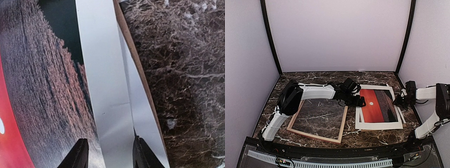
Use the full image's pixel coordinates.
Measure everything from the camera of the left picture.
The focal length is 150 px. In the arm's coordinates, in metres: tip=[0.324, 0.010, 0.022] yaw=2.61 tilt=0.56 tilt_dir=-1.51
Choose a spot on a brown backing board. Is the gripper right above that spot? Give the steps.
Brown backing board: pixel (132, 55)
Going straight down, the gripper lands at: (113, 140)
Error right in the image: about 0.012 m
Error up in the image: about 0.062 m
Image right, in the arm's axes = (cos(yaw), sin(yaw)) = (cos(2.61), sin(2.61)) = (-0.862, 0.507)
Image up, in the arm's axes = (-sin(yaw), cos(yaw)) = (-0.507, -0.862)
Move = error right * image right + error up * image up = 0.012 * (-0.862, 0.507) + 0.062 * (-0.507, -0.862) = (-0.042, -0.047) m
Target = tip + move = (0.324, 0.010) + (-0.042, -0.047) = (0.282, -0.037) m
Length of the move = sqrt((-0.042)^2 + (-0.047)^2) = 0.063 m
Lined up (within 0.02 m)? 0.063 >= 0.02, so no
